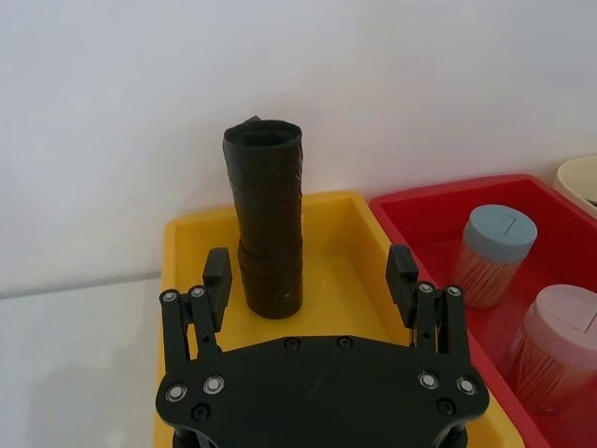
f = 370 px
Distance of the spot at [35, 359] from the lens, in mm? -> 309 millimeters
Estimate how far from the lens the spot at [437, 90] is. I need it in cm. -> 31.0 centimeters
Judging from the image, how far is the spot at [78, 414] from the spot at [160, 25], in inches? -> 11.4 inches
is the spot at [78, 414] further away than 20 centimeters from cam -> yes
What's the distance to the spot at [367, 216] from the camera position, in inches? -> 13.3 inches
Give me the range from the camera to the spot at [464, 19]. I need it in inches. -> 11.0 inches
